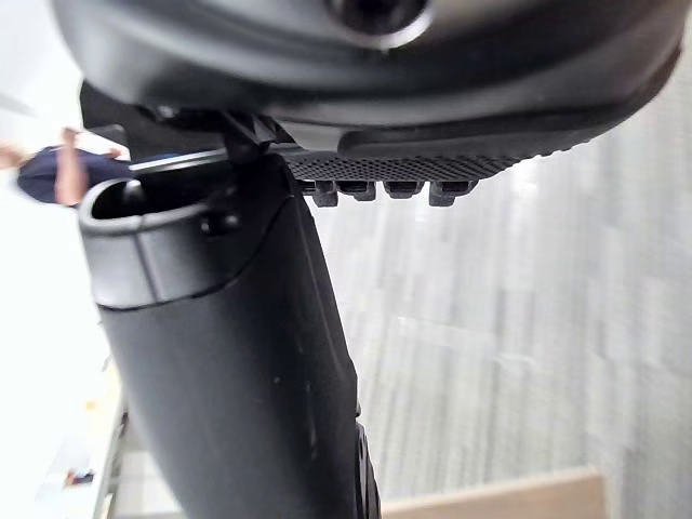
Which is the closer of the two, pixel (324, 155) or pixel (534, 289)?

pixel (324, 155)

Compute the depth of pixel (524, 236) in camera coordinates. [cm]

87.2cm

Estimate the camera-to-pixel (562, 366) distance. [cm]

72.3cm

